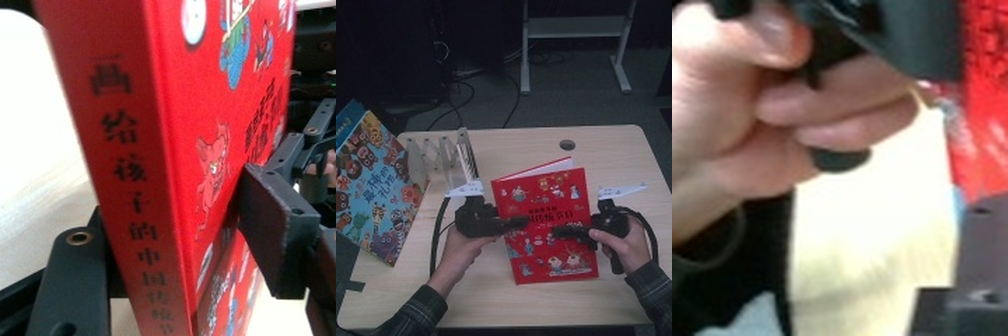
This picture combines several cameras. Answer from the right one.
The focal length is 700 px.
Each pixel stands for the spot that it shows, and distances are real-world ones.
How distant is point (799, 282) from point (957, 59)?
290mm

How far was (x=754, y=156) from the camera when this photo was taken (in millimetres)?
300

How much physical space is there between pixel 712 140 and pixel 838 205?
0.562 ft

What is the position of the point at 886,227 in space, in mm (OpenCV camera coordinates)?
(27, 33, 397)

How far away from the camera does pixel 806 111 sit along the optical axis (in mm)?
264

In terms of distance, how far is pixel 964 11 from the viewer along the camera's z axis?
0.453 ft

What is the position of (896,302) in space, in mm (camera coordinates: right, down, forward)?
(28, 65, 341)

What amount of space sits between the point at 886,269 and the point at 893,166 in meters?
0.09

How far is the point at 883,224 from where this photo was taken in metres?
0.40

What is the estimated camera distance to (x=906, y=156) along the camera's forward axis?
44.1cm

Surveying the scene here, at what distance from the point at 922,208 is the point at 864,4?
24.2 centimetres

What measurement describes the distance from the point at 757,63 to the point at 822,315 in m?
0.17

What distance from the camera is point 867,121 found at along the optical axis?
0.27 metres

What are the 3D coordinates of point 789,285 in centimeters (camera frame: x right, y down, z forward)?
(-2.7, 6.9, 42.4)

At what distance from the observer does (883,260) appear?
375 mm

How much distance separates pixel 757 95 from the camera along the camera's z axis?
276 millimetres

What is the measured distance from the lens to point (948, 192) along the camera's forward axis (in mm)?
379
